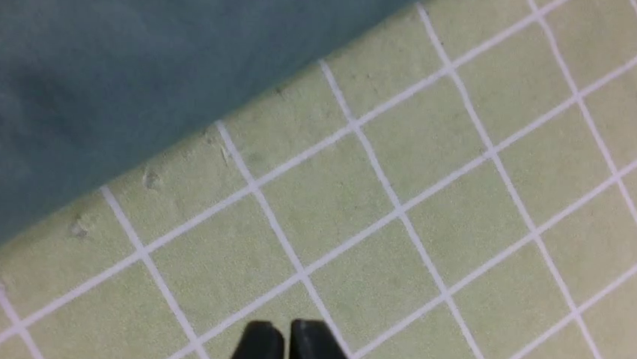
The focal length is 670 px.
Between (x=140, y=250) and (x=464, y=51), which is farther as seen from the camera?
(x=464, y=51)

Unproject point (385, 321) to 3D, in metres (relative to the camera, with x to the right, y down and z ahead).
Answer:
(0.027, 0.057, 0.273)

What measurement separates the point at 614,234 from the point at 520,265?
0.05m

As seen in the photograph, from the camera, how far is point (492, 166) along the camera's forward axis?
291 mm

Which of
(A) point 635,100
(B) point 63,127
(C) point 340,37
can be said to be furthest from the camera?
(A) point 635,100

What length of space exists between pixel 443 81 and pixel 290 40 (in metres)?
0.07

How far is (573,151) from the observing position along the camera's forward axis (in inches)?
11.91

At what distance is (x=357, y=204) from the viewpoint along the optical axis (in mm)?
273

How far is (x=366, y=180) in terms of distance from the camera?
0.28 m

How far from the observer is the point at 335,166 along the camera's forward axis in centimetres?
27.1

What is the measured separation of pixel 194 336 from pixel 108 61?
0.342 ft

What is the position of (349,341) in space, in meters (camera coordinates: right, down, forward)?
(0.012, 0.064, 0.268)

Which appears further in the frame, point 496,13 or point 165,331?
point 496,13

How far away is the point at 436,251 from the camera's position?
0.925 feet

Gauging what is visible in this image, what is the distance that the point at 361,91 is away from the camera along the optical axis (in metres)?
0.28

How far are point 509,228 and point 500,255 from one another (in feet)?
0.04

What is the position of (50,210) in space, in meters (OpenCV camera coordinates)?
(-0.093, 0.011, 0.229)

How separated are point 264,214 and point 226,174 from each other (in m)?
0.02

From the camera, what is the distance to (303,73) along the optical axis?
0.27m

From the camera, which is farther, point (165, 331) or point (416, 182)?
point (416, 182)

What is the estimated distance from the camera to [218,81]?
241mm

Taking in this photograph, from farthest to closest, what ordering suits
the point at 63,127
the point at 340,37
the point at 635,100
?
1. the point at 635,100
2. the point at 340,37
3. the point at 63,127

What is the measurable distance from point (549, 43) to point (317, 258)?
0.457 feet
